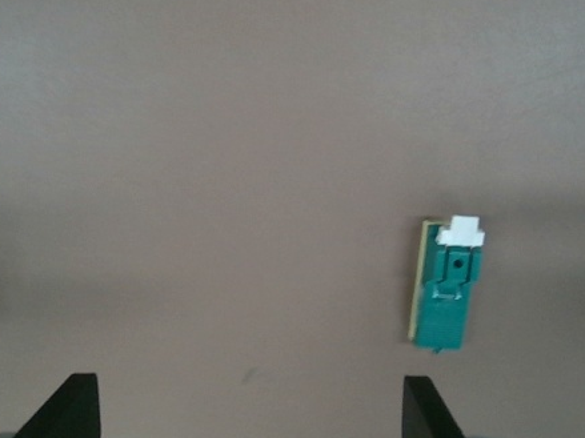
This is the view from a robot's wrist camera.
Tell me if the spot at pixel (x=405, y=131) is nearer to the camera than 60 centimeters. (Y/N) Y
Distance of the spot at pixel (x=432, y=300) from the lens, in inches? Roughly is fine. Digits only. 19
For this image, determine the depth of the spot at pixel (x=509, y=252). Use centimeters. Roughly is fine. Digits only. 52
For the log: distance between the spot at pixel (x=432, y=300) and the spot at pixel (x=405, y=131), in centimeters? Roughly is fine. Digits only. 16
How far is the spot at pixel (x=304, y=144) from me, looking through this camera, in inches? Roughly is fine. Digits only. 19
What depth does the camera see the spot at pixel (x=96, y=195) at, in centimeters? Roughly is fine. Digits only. 49
